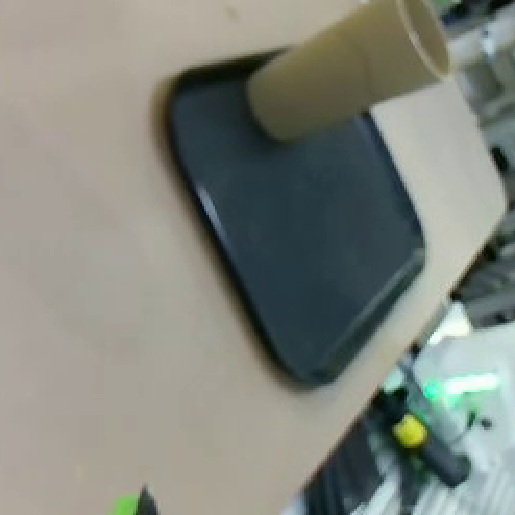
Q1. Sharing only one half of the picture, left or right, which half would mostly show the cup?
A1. Right

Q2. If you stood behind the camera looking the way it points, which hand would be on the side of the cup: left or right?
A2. Right

